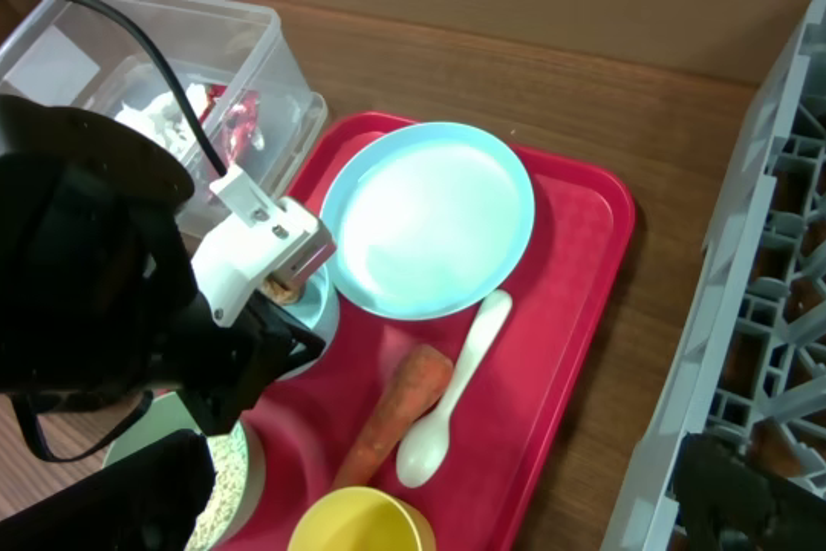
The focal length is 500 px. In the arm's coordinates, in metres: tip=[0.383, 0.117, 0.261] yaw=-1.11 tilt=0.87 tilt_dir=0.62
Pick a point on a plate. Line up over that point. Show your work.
Plate: at (426, 215)
Where the gripper would land: (511, 490)
Offset right in the image ≈ -0.063 m
Offset up in the image ≈ 0.219 m
Image right, in the arm's axes = (cos(yaw), sin(yaw)) = (cos(-1.11), sin(-1.11)) = (0.445, -0.896)
Image up, in the arm's axes = (-sin(yaw), cos(yaw)) = (0.896, 0.445)
Move = offset right * image right + offset up * image up = -0.063 * (0.445, -0.896) + 0.219 * (0.896, 0.445) = (0.168, 0.154) m
Target = tip + move = (0.383, 0.117) + (0.168, 0.154) = (0.551, 0.271) m
Distance to move = sqrt(0.168^2 + 0.154^2) = 0.228 m
Lined up before the move (within 0.02 m)? 0.228 >= 0.02, so no
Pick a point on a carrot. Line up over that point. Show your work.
Carrot: at (422, 375)
Where the gripper would land: (511, 490)
Offset right in the image ≈ -0.055 m
Offset up in the image ≈ 0.071 m
Image right, in the arm's axes = (cos(yaw), sin(yaw)) = (cos(-1.11), sin(-1.11)) = (0.445, -0.896)
Image up, in the arm's axes = (-sin(yaw), cos(yaw)) = (0.896, 0.445)
Move = offset right * image right + offset up * image up = -0.055 * (0.445, -0.896) + 0.071 * (0.896, 0.445) = (0.039, 0.081) m
Target = tip + move = (0.383, 0.117) + (0.039, 0.081) = (0.422, 0.198) m
Distance to move = sqrt(0.039^2 + 0.081^2) = 0.090 m
Lined up before the move (within 0.02 m)? 0.090 >= 0.02, so no
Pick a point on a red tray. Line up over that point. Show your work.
Red tray: at (311, 412)
Where the gripper would land: (511, 490)
Offset right in the image ≈ -0.153 m
Offset up in the image ≈ 0.055 m
Image right, in the arm's axes = (cos(yaw), sin(yaw)) = (cos(-1.11), sin(-1.11)) = (0.445, -0.896)
Image up, in the arm's axes = (-sin(yaw), cos(yaw)) = (0.896, 0.445)
Move = offset right * image right + offset up * image up = -0.153 * (0.445, -0.896) + 0.055 * (0.896, 0.445) = (-0.019, 0.162) m
Target = tip + move = (0.383, 0.117) + (-0.019, 0.162) = (0.364, 0.279) m
Distance to move = sqrt((-0.019)^2 + 0.162^2) = 0.163 m
Lined up before the move (within 0.02 m)? 0.163 >= 0.02, so no
